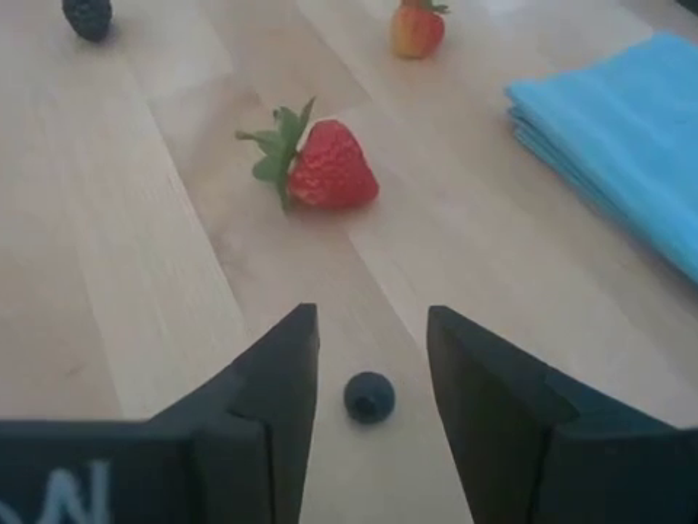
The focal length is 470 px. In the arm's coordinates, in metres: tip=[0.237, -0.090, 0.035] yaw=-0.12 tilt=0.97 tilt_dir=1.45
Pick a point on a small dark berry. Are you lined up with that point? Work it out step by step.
Small dark berry: pixel (368, 396)
Where the gripper would land, going straight down: (359, 398)
Error right in the image ≈ 0.003 m
Error up in the image ≈ 0.000 m
Image right, in the arm's axes = (cos(yaw), sin(yaw)) = (cos(-0.12), sin(-0.12)) = (0.993, -0.120)
Image up, in the arm's axes = (-sin(yaw), cos(yaw)) = (0.120, 0.993)
Move = error right × image right + error up × image up = 0.003 × (0.993, -0.120) + 0.000 × (0.120, 0.993) = (0.003, 0.000) m
New position = tip + move = (0.237, -0.090) + (0.003, 0.000) = (0.240, -0.090) m
Distance to move = √(0.003² + 0.000²) = 0.003 m
Lined up (within 0.02 m)? 0.003 < 0.02, so yes
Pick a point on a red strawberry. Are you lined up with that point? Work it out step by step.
Red strawberry: pixel (319, 165)
Where the gripper would land, going straight down: (359, 398)
Error right in the image ≈ -0.012 m
Error up in the image ≈ 0.072 m
Image right, in the arm's axes = (cos(yaw), sin(yaw)) = (cos(-0.12), sin(-0.12)) = (0.993, -0.120)
Image up, in the arm's axes = (-sin(yaw), cos(yaw)) = (0.120, 0.993)
Move = error right × image right + error up × image up = -0.012 × (0.993, -0.120) + 0.072 × (0.120, 0.993) = (-0.003, 0.073) m
New position = tip + move = (0.237, -0.090) + (-0.003, 0.073) = (0.234, -0.017) m
Distance to move = √((-0.003)² + 0.073²) = 0.073 m
Lined up (within 0.02 m)? 0.073 ≥ 0.02, so no
